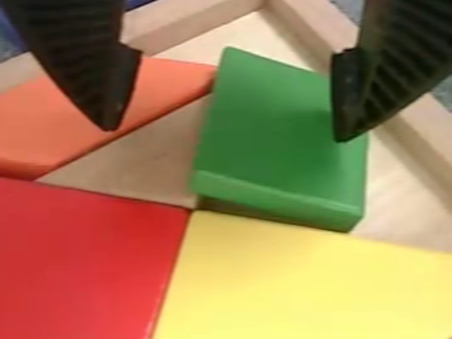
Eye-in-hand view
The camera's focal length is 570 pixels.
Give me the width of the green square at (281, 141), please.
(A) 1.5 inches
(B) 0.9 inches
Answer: (A) 1.5 inches
